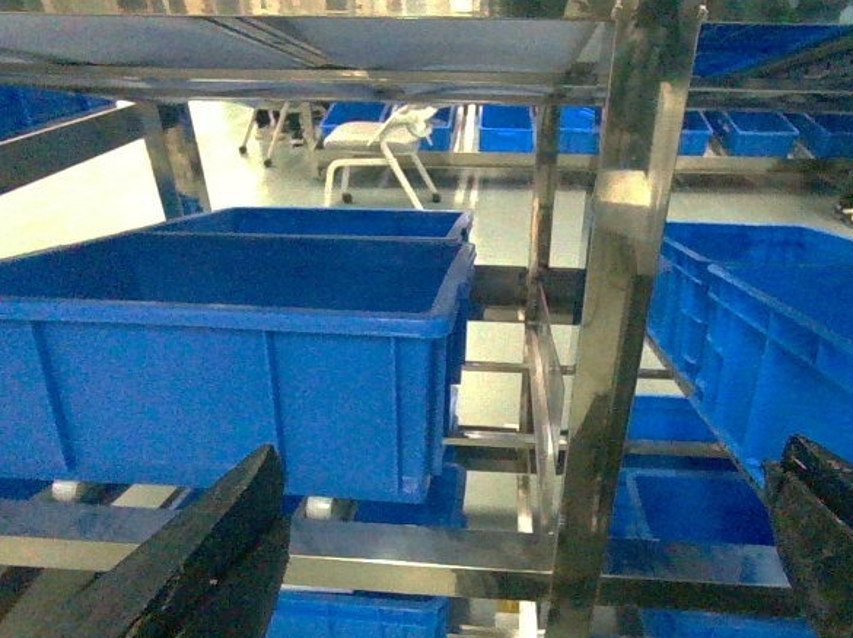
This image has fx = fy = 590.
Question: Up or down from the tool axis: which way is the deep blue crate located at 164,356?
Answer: down

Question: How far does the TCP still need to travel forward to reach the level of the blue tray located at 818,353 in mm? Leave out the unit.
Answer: 303

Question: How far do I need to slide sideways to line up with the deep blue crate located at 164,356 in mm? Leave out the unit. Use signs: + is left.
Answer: 254

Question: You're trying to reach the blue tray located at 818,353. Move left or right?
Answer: right

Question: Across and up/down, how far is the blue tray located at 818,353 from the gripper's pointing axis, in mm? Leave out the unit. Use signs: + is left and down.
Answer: -254, 174

